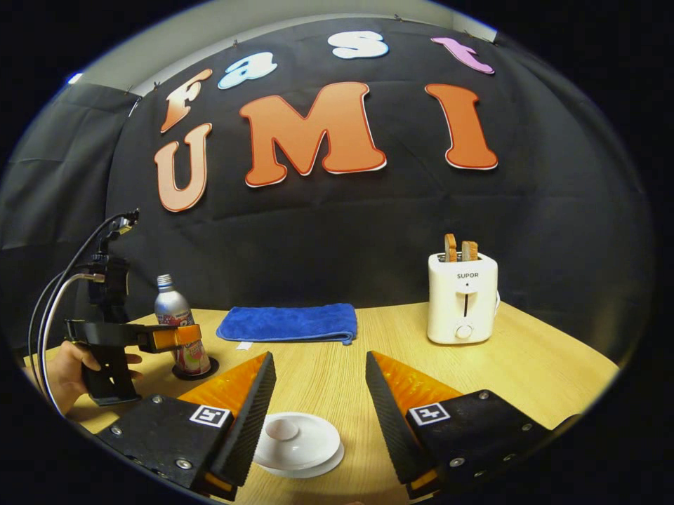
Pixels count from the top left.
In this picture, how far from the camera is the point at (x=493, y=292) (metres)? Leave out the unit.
0.315
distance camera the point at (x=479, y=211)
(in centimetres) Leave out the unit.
49.1
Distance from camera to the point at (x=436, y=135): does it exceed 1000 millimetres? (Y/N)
N
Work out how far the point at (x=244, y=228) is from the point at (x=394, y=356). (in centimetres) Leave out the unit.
52.4
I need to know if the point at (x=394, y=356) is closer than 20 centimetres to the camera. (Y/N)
N
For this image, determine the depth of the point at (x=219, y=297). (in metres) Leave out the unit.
0.646
